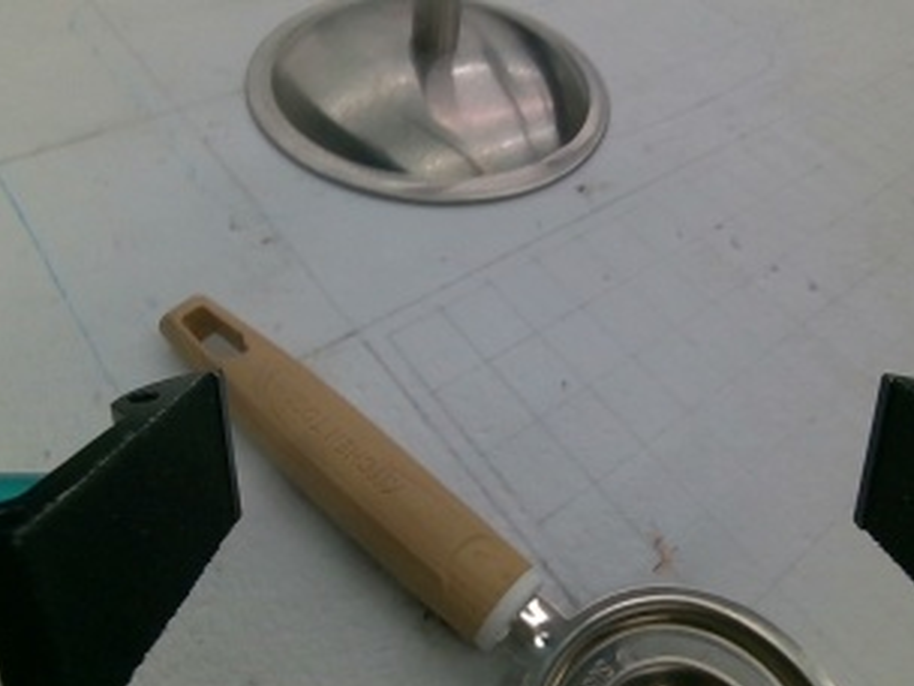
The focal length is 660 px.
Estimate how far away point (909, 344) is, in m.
0.220
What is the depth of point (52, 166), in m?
0.220
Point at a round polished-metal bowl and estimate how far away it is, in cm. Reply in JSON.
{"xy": [455, 124], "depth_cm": 25.1}
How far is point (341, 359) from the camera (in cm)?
18.9
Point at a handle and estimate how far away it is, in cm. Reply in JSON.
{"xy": [356, 473], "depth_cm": 15.2}
